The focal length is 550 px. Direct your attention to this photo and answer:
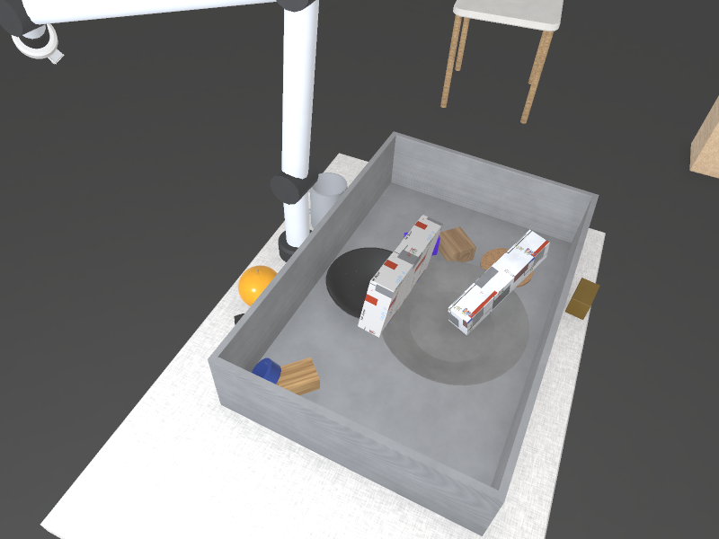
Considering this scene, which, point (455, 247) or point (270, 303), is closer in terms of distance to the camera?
point (270, 303)

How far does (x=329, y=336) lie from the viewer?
89.5cm

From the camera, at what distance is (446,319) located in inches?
34.07

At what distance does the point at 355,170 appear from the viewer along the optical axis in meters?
1.197

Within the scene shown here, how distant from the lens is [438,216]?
1.103m

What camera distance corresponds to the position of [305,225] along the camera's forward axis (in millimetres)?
954

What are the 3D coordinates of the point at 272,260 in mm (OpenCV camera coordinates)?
(-158, -17, 1008)

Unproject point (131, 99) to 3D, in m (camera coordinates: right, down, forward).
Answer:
(-1.060, -0.792, 2.572)

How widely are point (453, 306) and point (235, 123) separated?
192.3cm

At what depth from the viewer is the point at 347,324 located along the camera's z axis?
912 millimetres

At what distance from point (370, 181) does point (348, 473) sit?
533 millimetres

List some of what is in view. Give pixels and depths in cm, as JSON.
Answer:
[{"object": "plate", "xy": [444, 341], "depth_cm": 84.0}, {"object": "box", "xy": [498, 282], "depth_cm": 83.5}, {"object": "block", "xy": [582, 298], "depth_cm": 92.5}]

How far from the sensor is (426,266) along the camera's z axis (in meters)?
0.894

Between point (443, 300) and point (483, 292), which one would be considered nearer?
point (483, 292)

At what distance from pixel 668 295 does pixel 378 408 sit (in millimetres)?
1486

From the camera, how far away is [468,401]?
826 mm

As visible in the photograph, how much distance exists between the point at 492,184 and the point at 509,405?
1.429ft

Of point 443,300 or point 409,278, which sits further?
point 443,300
